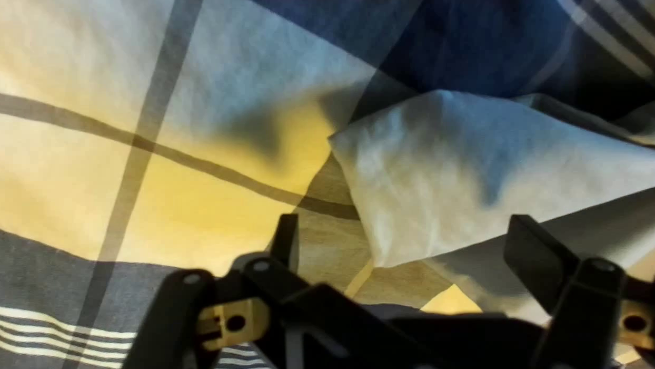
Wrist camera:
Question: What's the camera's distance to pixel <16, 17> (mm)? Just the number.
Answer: 131

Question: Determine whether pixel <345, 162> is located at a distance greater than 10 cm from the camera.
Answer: yes

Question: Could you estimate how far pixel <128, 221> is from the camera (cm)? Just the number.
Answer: 20

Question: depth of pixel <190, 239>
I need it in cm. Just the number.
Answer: 21

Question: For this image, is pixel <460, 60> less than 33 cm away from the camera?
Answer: yes

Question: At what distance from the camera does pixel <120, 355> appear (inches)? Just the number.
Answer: 10

